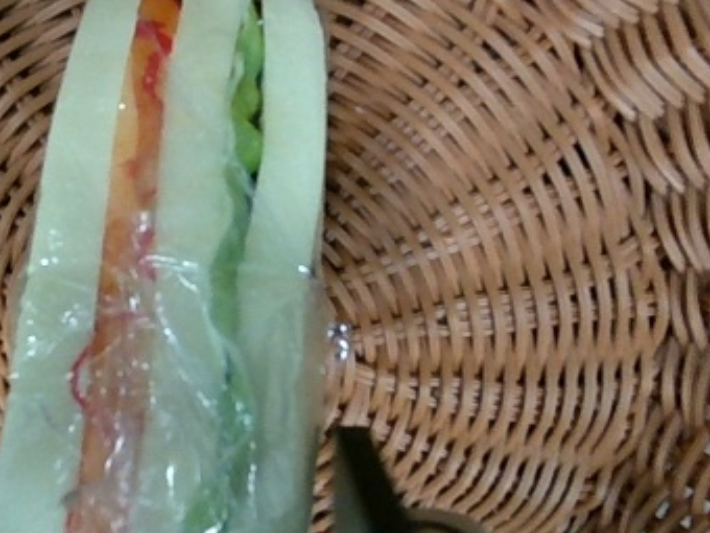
> Give the 3D distance separating the point at (696, 471) and the point at (224, 176).
A: 86 mm B: 132 mm
B
> In the actual world, the sandwich located at (174, 375) is how far from the point at (201, 287)?
15 mm.
> Distance of the sandwich located at (174, 375) from the lens?
A: 128 mm B: 75 mm
A
> Tell me the distance between the point at (57, 170) and the point at (264, 189).
A: 38 mm B: 70 mm
A
> depth from camera for the point at (264, 189)
A: 78 mm B: 142 mm
B
> Find the depth of the point at (383, 72).
A: 115 mm B: 182 mm C: 460 mm D: 290 mm
B
